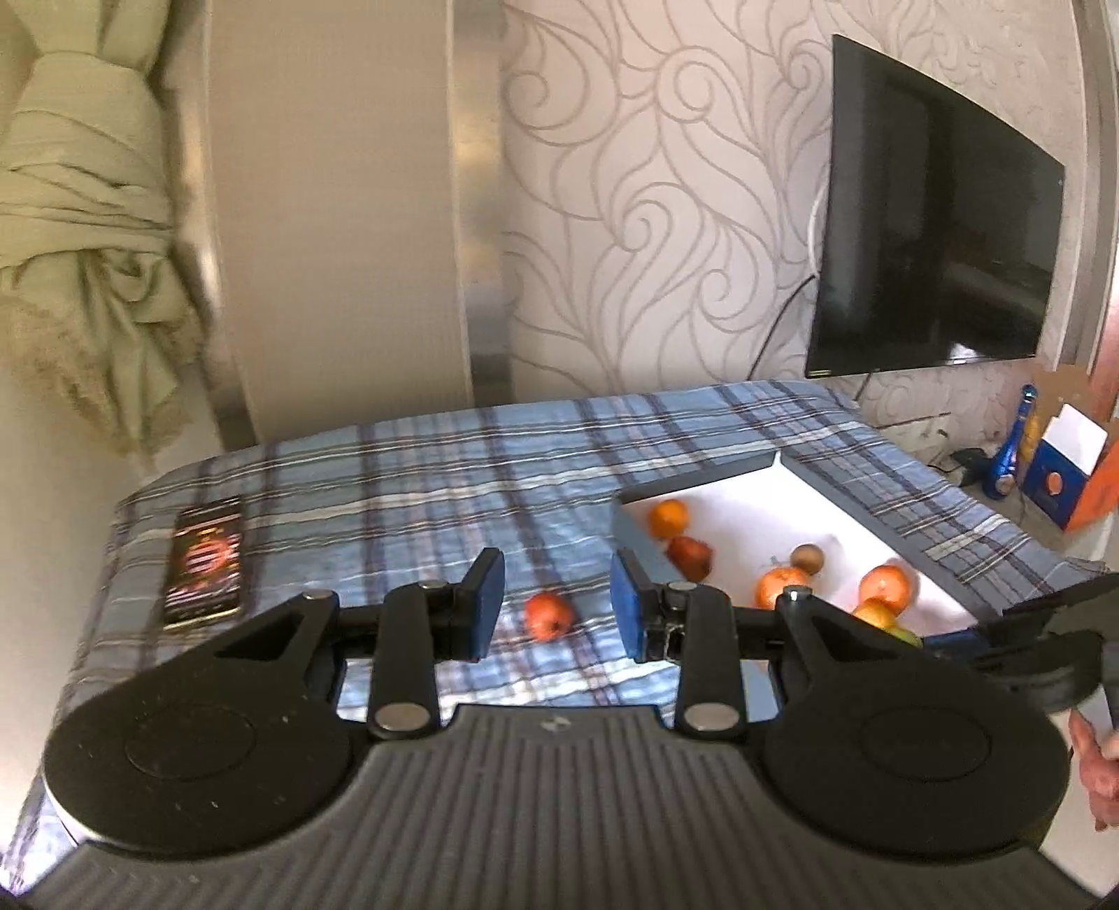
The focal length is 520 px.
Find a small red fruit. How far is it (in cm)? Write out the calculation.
Location: (550, 617)
Edge pixels: (537, 594), (559, 637)
Size in the image = sqrt((559 - 537)^2 + (637 - 594)^2) = 48 px
Real size: about 3.1 cm
Distance from the camera = focal length * real size / size in the image = 520 * 3.1 / 48 = 33.6 cm
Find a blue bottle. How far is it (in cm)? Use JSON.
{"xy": [1000, 478], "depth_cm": 100.2}
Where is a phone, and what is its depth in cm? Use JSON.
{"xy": [203, 570], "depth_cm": 35.8}
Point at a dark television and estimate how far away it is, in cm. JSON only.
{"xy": [942, 229], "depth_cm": 69.6}
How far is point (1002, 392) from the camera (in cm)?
111.8
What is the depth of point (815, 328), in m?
0.720
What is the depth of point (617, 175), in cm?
62.8
